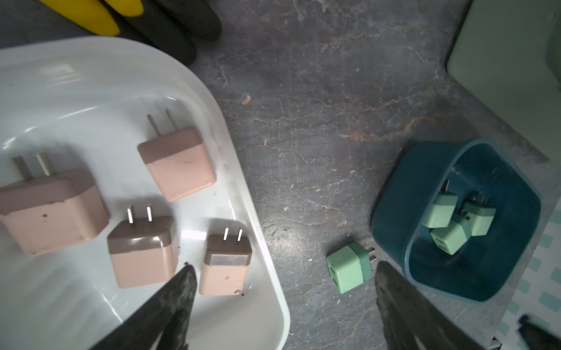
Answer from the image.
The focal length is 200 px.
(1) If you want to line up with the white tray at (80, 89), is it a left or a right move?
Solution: Left.
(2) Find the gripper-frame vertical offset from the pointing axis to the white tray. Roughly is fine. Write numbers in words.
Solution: Up seventy-five millimetres.
